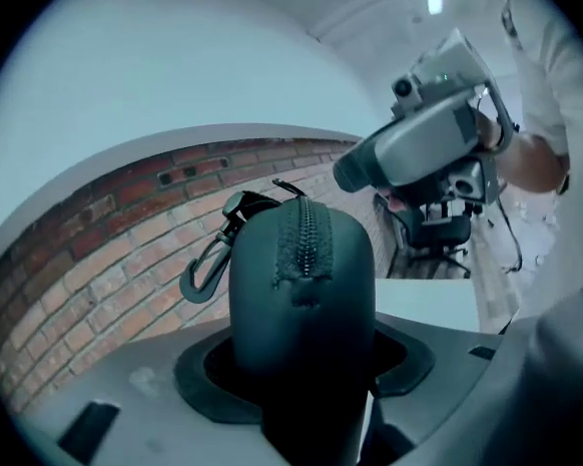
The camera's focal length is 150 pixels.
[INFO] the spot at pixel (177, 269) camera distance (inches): 14.1
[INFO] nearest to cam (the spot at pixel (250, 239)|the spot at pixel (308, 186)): spot at pixel (250, 239)
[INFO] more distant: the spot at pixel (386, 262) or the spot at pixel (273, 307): spot at pixel (386, 262)
